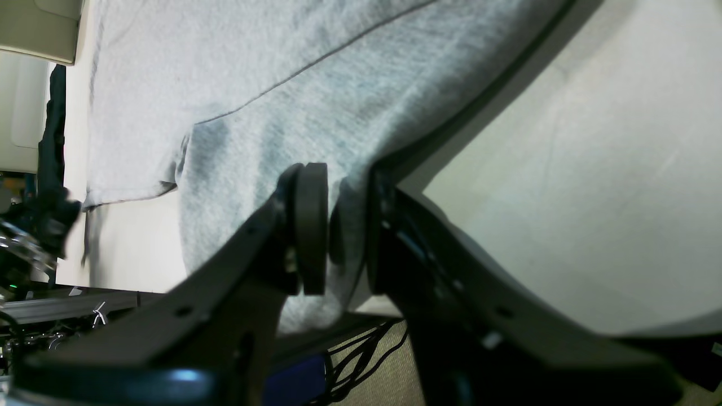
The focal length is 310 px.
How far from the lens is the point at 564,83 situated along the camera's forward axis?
0.078 metres

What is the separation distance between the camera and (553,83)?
0.078m

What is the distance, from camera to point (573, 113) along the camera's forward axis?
0.253ft

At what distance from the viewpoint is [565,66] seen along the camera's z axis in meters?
0.078
